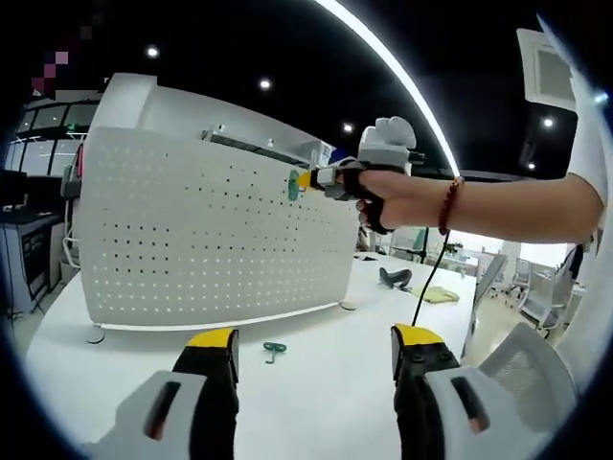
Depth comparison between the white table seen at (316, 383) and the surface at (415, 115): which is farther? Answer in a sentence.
Depth comparison of the white table seen at (316, 383) and the surface at (415, 115): the farther is the surface at (415, 115).
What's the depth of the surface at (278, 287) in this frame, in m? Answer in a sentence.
The surface at (278, 287) sits 0.466 meters from the camera.
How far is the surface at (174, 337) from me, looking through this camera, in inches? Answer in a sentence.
The camera sees the surface at (174, 337) at a depth of 11.3 inches.
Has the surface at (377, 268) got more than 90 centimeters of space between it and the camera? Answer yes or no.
Yes
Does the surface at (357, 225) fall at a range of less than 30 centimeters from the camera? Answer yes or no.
No
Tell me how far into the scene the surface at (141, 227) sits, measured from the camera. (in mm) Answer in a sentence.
Measured from the camera, the surface at (141, 227) is 254 millimeters away.
